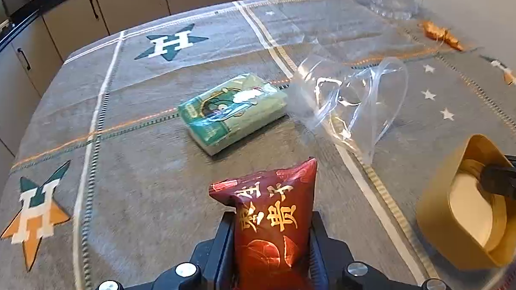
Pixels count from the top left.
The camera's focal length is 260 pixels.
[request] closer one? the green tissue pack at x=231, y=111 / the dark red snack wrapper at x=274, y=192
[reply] The dark red snack wrapper
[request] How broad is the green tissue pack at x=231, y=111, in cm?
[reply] Around 7.9 centimetres
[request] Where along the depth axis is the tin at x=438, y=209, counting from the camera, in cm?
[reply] Around 10.5 centimetres
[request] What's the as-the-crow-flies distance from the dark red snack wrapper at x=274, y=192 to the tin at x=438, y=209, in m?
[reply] Around 0.080 metres
